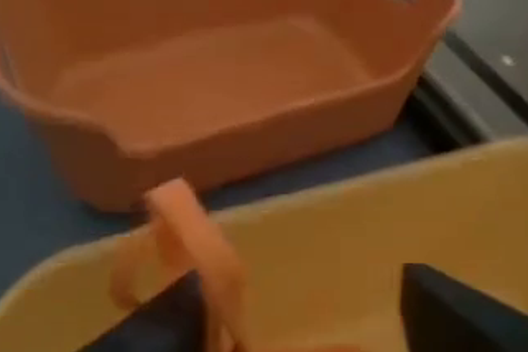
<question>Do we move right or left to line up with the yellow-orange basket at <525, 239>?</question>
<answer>Measured against the claw, the yellow-orange basket at <525, 239> lies right.</answer>
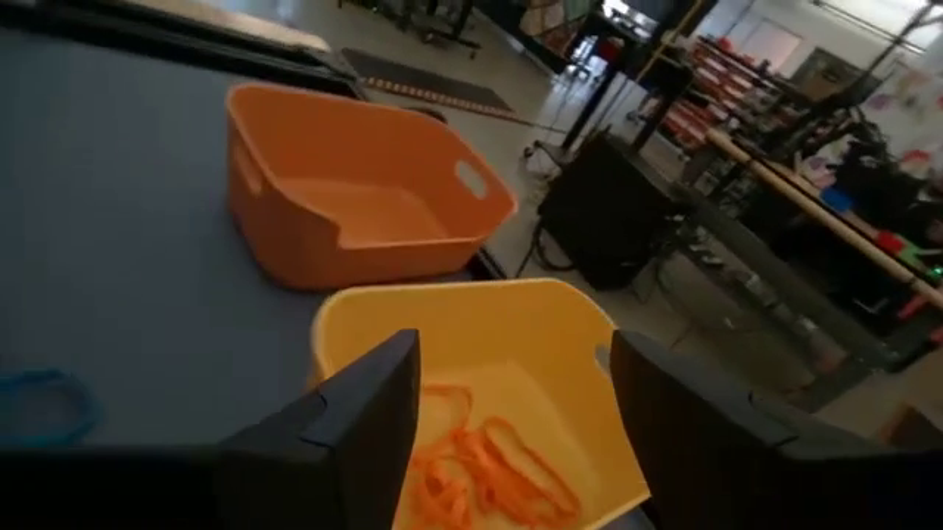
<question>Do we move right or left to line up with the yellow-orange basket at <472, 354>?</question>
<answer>Measured against the claw, the yellow-orange basket at <472, 354> lies left.</answer>
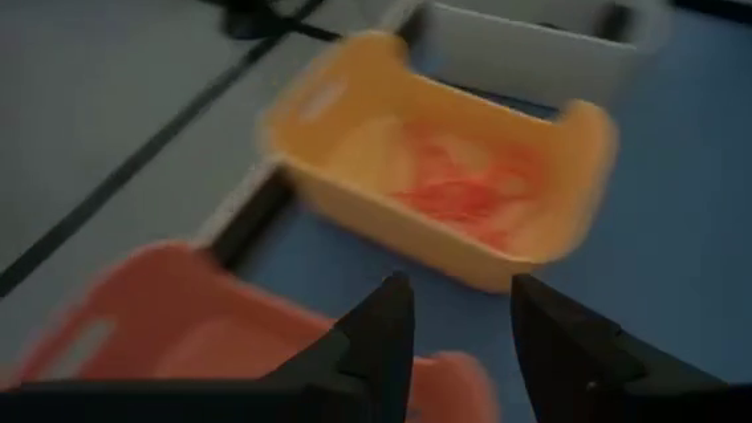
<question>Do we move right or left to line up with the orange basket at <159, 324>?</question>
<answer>Measured against the claw, the orange basket at <159, 324> lies left.</answer>
